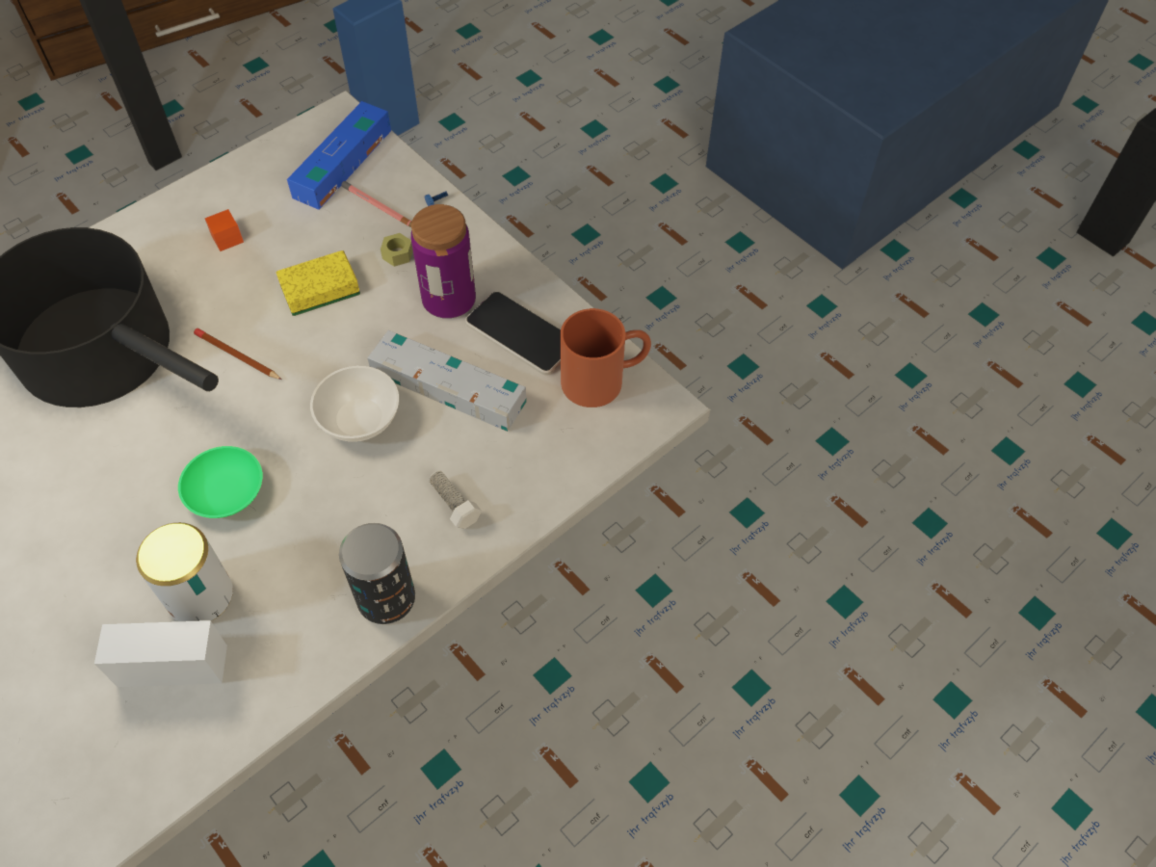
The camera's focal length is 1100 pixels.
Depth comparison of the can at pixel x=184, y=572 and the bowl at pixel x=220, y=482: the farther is the bowl.
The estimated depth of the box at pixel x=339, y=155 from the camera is 157 centimeters.
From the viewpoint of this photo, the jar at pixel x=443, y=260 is 136 centimeters away.
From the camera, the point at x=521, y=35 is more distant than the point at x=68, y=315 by 138 centimeters.
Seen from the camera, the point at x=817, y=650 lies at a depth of 193 centimeters.
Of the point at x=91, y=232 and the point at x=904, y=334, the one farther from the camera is the point at x=904, y=334.
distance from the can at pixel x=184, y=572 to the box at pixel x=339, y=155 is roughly 69 centimeters
